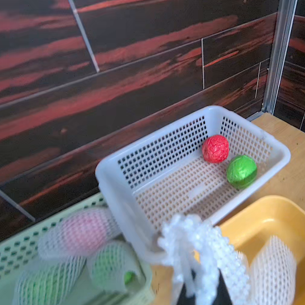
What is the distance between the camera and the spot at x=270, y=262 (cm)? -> About 27.3cm.
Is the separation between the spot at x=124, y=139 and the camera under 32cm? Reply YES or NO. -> NO
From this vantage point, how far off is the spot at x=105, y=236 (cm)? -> Somewhere near 38.1cm.
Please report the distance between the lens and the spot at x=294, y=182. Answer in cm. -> I'd estimate 42.1cm.
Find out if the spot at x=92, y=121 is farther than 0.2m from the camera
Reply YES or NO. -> YES
